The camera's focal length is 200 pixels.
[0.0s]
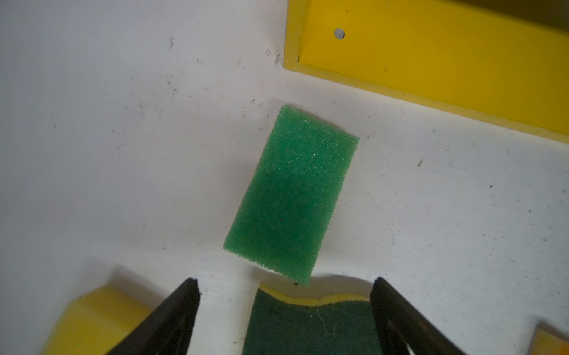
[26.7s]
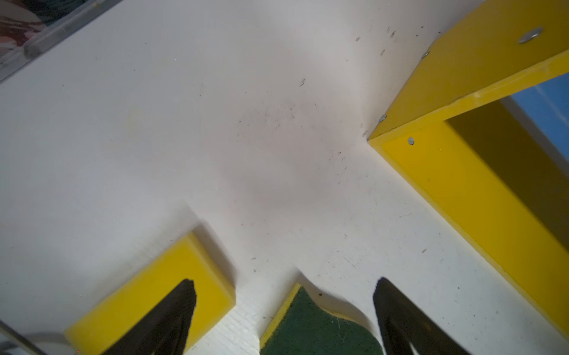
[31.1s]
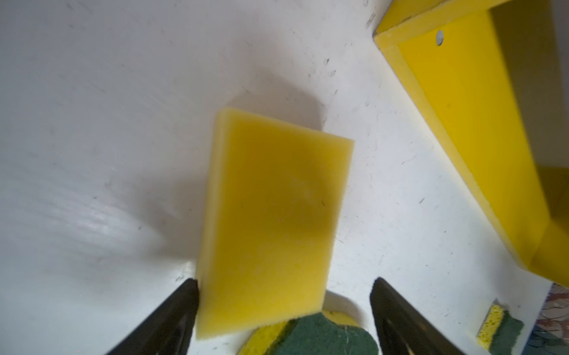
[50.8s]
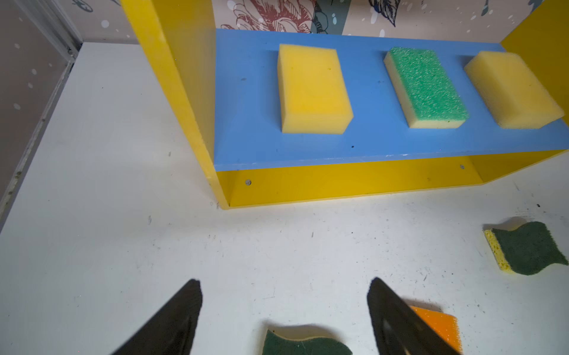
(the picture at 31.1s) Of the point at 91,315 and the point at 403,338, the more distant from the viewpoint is the point at 91,315.
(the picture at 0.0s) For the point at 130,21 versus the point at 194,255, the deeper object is the point at 130,21.
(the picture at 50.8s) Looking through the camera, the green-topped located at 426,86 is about ten inches away.
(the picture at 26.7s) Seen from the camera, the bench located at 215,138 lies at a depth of eight inches.
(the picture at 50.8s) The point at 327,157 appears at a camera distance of eight inches.
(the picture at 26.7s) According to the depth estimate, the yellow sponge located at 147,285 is six inches from the camera.
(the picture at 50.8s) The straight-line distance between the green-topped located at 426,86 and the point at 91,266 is nineteen inches.
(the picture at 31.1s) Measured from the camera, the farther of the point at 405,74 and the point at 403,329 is the point at 405,74.
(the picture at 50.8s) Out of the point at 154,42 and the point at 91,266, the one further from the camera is the point at 91,266.
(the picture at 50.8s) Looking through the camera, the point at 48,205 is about eleven inches away.
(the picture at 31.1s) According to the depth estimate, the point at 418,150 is seven inches from the camera.
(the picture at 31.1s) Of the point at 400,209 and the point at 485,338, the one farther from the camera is the point at 485,338.
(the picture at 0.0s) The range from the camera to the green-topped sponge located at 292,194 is six inches.
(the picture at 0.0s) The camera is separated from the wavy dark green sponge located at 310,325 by five inches.
